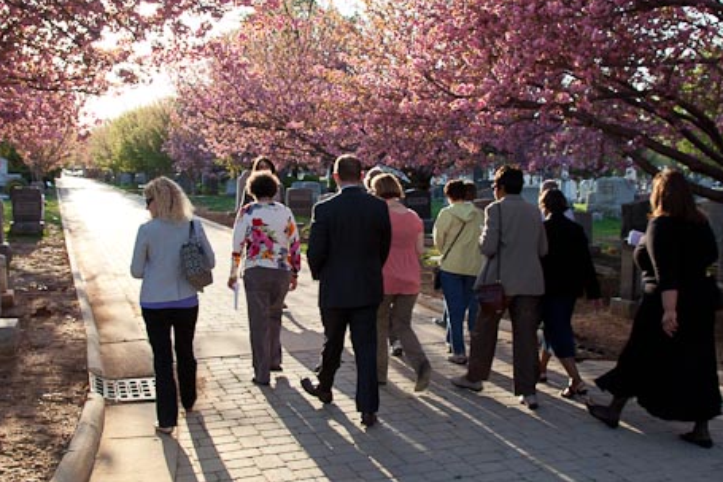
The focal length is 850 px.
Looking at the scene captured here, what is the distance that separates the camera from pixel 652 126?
46.8 feet

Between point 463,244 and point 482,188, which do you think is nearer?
point 463,244

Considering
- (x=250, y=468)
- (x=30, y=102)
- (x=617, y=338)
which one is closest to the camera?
(x=250, y=468)

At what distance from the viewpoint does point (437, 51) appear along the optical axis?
42.8 ft

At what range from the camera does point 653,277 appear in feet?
19.8

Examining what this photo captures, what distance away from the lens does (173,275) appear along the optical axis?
620cm

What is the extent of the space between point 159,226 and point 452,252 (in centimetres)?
316

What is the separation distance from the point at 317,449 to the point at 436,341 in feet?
13.2

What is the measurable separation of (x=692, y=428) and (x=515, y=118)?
253 inches

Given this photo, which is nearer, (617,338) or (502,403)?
(502,403)

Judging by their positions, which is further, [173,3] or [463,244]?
[173,3]

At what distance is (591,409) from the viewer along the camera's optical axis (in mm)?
6585

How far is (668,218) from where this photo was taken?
5914 mm

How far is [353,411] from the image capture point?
689 centimetres

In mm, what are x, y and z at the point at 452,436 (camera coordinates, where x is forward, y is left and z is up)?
(6236, -660, -1419)

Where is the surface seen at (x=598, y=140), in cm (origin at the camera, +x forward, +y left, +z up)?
(1651, -460, 195)

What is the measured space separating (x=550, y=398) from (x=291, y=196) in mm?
22635

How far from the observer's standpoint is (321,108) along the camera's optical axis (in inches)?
828

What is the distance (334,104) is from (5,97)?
8412 millimetres

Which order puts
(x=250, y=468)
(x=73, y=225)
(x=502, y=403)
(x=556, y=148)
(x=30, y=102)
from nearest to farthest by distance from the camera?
1. (x=250, y=468)
2. (x=502, y=403)
3. (x=30, y=102)
4. (x=556, y=148)
5. (x=73, y=225)

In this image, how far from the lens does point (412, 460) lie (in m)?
5.71

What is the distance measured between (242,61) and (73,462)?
1037 cm

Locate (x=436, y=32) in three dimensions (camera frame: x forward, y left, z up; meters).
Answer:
(12.06, -1.06, 2.96)
